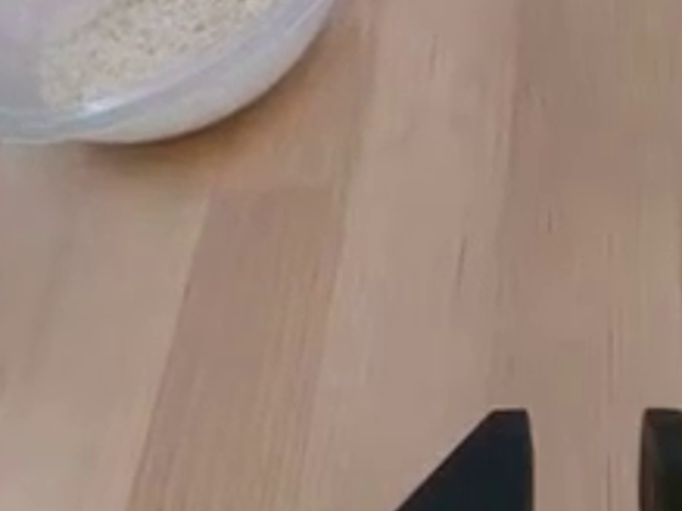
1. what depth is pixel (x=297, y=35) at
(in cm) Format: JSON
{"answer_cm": 31}
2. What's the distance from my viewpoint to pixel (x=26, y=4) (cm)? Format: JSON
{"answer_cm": 37}
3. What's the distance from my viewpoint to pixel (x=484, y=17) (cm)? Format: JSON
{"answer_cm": 33}
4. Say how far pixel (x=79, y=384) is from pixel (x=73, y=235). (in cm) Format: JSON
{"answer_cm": 6}
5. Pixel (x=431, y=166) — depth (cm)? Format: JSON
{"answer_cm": 30}
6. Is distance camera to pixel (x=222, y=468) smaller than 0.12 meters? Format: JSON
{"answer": false}
